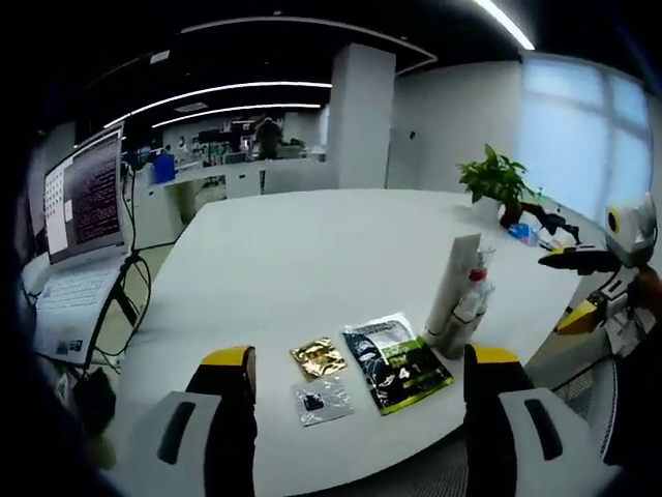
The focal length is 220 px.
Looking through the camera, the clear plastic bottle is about 25.0cm away.
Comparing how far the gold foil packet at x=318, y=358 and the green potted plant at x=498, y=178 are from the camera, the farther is the green potted plant.
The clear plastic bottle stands 12.6cm high.
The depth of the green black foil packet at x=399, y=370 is 27.0cm.
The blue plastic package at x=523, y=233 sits 74.0cm from the camera.
